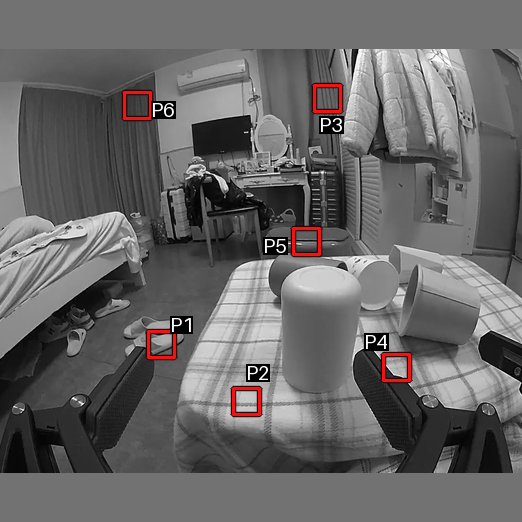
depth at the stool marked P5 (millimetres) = 836
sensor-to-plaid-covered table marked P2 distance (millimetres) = 195
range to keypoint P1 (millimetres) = 991
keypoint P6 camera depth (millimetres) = 2650
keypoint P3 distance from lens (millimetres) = 2264
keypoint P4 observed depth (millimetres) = 210
